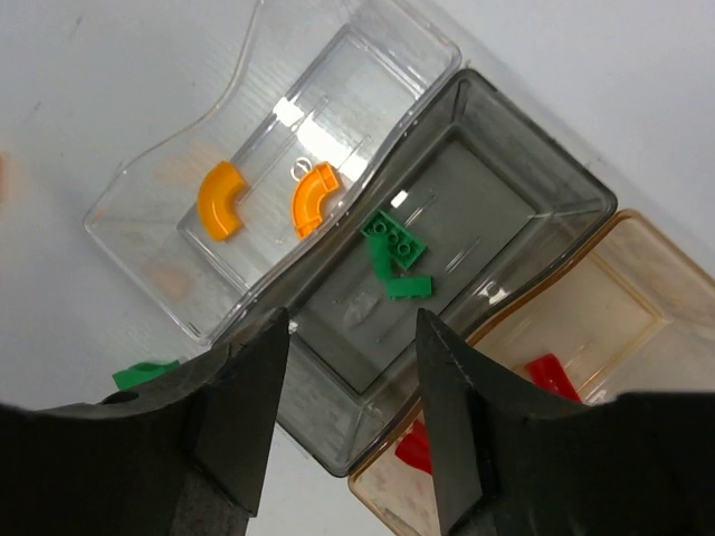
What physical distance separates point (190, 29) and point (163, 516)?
0.26 meters

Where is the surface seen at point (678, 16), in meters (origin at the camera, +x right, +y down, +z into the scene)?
(0.152, -0.122, 0.211)

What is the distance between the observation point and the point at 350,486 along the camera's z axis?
0.602 ft

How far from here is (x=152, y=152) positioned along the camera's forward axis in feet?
0.83

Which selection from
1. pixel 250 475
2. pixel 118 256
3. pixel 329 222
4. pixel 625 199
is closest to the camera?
pixel 250 475

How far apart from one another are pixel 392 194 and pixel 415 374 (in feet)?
0.32

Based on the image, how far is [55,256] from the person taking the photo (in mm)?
268

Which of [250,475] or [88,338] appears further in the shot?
[88,338]

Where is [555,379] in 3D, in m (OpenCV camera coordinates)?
(0.095, 0.057, 0.219)

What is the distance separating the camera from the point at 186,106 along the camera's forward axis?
249 millimetres

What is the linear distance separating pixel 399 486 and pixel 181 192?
19.8cm

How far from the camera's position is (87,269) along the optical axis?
265mm

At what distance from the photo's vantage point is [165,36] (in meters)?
0.25

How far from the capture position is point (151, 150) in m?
0.25

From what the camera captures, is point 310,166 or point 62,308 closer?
point 310,166

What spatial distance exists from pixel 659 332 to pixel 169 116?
11.49 inches

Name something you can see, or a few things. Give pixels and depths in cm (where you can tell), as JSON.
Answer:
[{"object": "amber bin", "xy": [609, 290], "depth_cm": 22.5}, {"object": "smoky bin", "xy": [492, 212], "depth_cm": 23.0}, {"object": "clear bin", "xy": [335, 101]}]

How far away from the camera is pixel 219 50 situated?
0.24 metres
